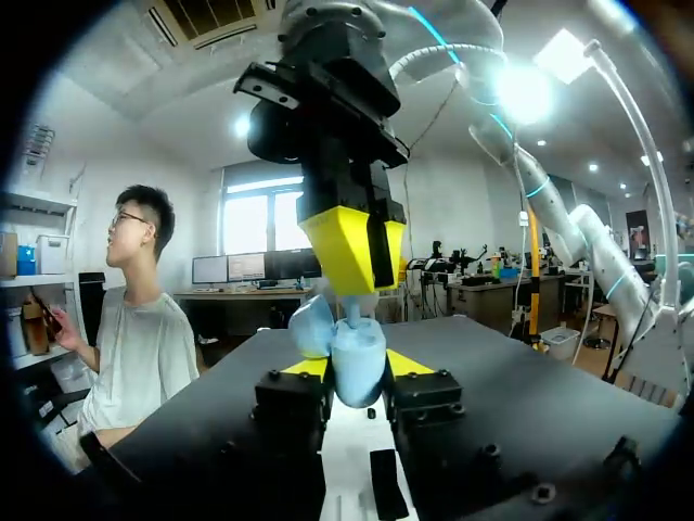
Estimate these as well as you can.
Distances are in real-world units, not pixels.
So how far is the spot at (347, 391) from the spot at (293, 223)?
Roughly 2.96 m in a straight line.
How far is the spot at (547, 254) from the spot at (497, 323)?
roughly 1.01 m
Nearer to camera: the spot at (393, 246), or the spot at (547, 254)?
It's the spot at (393, 246).
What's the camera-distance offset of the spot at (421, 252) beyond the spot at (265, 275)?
By about 0.38 m.
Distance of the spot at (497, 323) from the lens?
About 1.37 m from the camera.
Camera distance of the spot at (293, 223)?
Somewhere near 2.87 m.
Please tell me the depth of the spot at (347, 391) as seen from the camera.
Maybe 0.09 m.
